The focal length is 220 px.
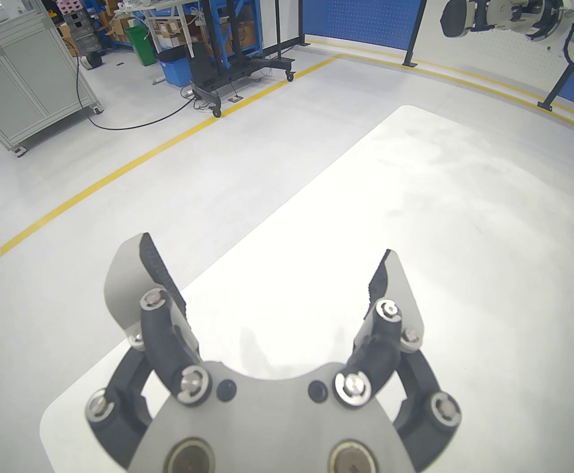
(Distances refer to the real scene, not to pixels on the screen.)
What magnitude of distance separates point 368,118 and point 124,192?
192.5 centimetres

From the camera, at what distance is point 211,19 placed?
167.9 cm

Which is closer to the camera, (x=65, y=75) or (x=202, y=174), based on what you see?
(x=202, y=174)

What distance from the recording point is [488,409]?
219 millimetres

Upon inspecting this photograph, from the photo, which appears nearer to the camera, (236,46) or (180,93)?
(236,46)

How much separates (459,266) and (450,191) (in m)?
0.174

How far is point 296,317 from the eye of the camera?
28.8 centimetres

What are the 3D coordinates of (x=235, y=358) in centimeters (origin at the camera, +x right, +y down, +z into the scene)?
(-4.7, 14.5, 26.1)

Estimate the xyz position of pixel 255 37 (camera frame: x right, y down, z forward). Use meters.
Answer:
(-0.222, -2.450, 2.465)

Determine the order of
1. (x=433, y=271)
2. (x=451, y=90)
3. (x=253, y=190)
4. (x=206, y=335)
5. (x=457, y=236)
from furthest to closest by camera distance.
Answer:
(x=451, y=90) → (x=253, y=190) → (x=457, y=236) → (x=433, y=271) → (x=206, y=335)

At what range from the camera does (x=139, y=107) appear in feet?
7.114

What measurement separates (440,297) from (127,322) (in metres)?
0.369

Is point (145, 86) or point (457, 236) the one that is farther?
point (145, 86)

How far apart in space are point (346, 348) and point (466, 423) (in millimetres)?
152

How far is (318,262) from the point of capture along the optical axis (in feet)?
1.095

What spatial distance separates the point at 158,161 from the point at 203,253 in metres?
0.963

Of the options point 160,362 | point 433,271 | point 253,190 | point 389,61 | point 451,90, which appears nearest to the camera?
point 160,362

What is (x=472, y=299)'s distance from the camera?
29.3 cm

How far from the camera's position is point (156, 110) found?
207.8 cm

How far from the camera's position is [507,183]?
416mm

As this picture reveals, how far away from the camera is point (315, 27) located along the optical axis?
2.712 m

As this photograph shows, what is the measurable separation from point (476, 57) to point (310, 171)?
2.312 metres

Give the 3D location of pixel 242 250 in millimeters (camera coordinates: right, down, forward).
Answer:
(-51, 16, 350)
